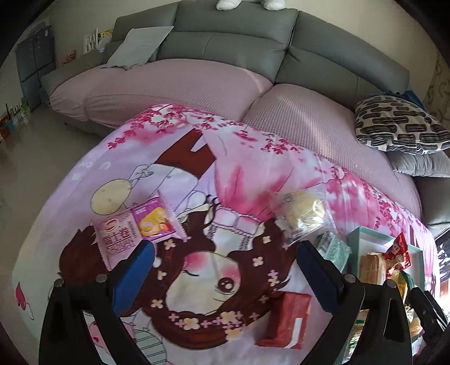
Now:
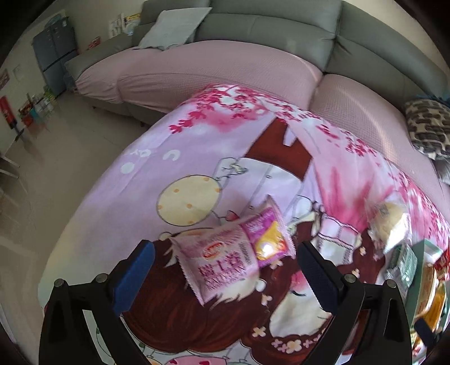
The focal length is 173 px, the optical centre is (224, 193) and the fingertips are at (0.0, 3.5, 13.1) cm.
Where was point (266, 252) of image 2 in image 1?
[149, 229]
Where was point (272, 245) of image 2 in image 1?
[154, 225]
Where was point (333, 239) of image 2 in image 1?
[228, 227]
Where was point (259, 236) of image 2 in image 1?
[142, 217]
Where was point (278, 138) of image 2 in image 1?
[187, 146]
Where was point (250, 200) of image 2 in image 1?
[150, 195]
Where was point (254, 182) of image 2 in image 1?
[156, 182]
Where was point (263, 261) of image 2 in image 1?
[147, 237]
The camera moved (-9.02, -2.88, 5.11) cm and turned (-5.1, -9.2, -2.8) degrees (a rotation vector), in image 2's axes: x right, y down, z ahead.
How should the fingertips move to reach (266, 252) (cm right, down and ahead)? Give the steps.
In image 1: (149, 229)
Lens distortion: too large to triangulate
Depth ≈ 13.6 cm
Right of the camera ≈ 3.6 cm
Down from the camera ≈ 4.9 cm
From the fingertips = (right, down, depth) - fingertips = (3.6, 4.9, 13.6) - (0.0, 3.5, 13.1) = (3.6, 1.4, 0.5) cm
Between the fingers? maybe
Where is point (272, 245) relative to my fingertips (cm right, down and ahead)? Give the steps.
In image 1: (154, 225)
Lens distortion: too large to triangulate
Depth ≈ 13.9 cm
Right of the camera ≈ 4.1 cm
Down from the camera ≈ 4.5 cm
From the fingertips = (right, down, depth) - fingertips = (4.1, 4.5, 13.9) - (0.0, 3.5, 13.1) = (4.1, 1.0, 0.8) cm
Between the fingers? maybe
